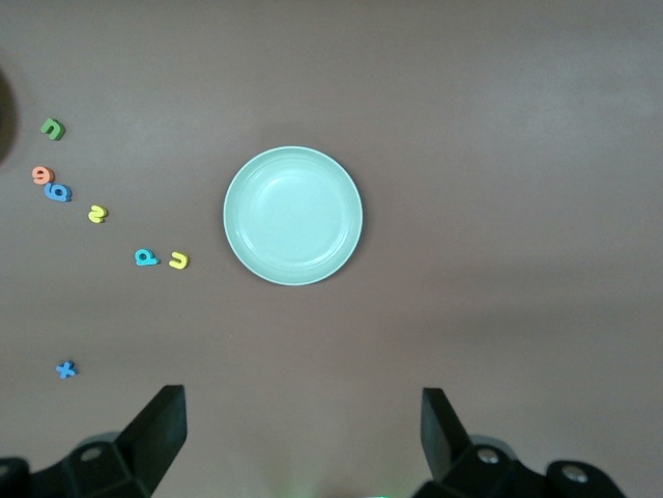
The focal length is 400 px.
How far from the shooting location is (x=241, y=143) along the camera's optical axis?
0.579 m

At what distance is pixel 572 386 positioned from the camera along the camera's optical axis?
24.99 inches

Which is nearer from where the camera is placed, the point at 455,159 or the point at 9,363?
the point at 455,159

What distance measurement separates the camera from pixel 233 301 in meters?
0.621

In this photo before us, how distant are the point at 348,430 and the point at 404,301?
23.6 centimetres

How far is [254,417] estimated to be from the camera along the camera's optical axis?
655 mm

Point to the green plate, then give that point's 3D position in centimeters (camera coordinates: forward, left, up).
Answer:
(294, 217), at (59.0, 5.8, 4.9)

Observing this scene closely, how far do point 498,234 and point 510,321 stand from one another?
0.449 feet

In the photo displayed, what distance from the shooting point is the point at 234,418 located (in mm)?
656

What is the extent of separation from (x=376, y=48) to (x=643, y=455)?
770mm

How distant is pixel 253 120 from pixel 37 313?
0.459 m

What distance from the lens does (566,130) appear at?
1.868 ft

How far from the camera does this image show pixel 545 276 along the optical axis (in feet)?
1.986

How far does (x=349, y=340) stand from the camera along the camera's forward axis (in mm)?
628

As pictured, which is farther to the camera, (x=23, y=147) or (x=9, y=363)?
(x=9, y=363)

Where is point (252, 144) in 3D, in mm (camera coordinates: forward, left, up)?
(579, 118, 153)

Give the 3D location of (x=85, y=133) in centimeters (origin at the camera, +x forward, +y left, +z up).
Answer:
(58.0, 36.3, 17.1)
